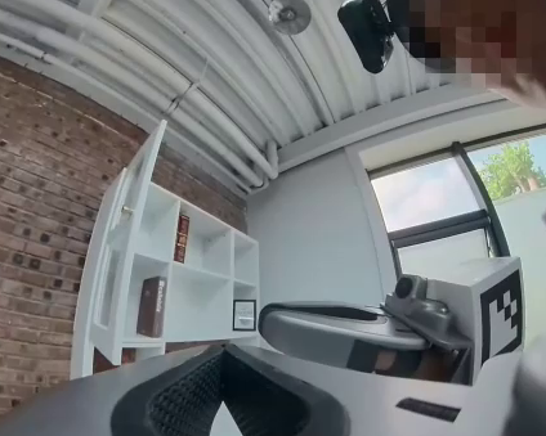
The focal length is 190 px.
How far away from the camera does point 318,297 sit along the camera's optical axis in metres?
1.332

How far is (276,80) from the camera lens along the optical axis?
1.384 meters

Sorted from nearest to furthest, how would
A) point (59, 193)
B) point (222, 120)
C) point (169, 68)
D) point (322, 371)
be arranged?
point (322, 371) → point (59, 193) → point (169, 68) → point (222, 120)

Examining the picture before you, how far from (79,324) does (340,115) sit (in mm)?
2231

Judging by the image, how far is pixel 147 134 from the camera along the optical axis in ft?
3.799

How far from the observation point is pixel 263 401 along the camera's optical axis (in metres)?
0.062

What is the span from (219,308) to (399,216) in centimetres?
155.3

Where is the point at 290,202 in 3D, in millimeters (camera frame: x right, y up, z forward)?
(155, 138, 1778)

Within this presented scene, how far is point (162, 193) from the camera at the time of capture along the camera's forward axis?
2.568 feet

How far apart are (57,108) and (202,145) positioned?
1.006m

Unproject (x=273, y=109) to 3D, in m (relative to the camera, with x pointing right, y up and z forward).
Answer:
(0.038, 0.921, 1.618)

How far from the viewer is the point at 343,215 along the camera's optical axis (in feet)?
4.966

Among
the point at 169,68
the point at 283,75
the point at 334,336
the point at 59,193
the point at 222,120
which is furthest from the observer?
the point at 283,75

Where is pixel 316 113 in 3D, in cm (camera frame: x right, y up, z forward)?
(40.7, 91.7, 170.4)

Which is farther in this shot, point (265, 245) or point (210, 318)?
point (265, 245)

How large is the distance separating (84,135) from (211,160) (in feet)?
2.996

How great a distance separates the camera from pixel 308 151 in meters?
1.758

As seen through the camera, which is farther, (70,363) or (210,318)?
(210,318)

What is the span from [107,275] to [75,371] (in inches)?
15.08

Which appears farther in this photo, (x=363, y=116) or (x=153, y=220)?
(x=363, y=116)

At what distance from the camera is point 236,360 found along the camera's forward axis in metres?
0.082

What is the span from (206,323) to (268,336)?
3.417 ft

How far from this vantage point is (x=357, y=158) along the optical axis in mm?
1636
